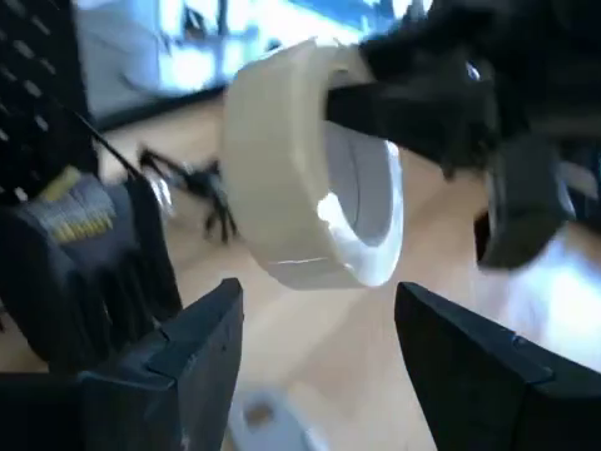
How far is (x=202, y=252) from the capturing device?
32.9 centimetres

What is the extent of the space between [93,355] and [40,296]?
1.70 inches

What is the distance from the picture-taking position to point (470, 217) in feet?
1.505

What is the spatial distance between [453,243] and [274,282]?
0.651ft

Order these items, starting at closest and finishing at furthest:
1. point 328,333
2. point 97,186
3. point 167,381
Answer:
point 167,381, point 97,186, point 328,333

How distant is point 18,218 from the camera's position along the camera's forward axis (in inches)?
7.56

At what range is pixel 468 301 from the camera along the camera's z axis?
35.9 cm

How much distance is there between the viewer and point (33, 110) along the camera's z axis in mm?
264

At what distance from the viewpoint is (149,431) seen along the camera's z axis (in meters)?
0.049

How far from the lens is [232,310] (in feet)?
0.290

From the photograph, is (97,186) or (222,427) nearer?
(222,427)

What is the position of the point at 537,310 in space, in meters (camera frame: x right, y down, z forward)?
(0.209, 0.075, 0.372)

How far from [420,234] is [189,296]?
23.8 cm

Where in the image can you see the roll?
(313, 182)

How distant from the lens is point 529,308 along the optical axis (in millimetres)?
370

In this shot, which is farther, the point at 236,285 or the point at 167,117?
the point at 167,117

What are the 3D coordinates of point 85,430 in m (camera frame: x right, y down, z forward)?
(-0.020, 0.019, 0.036)

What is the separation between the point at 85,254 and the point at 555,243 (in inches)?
18.35
